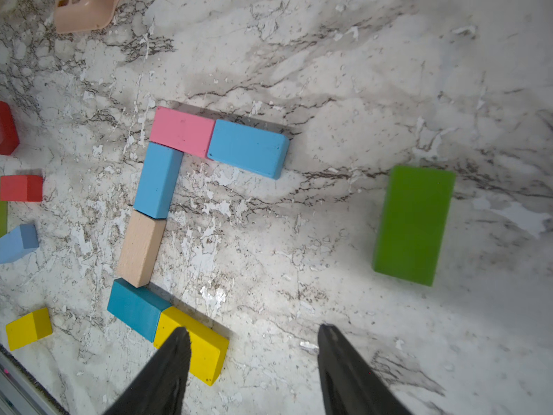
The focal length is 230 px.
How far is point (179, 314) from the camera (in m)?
0.201
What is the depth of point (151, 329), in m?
0.200
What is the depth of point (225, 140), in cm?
17.6
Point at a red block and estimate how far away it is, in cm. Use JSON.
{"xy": [1, 127], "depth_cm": 29.3}
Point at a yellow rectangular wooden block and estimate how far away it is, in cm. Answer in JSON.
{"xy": [29, 328], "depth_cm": 26.7}
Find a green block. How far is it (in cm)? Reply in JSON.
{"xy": [420, 188], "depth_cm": 13.2}
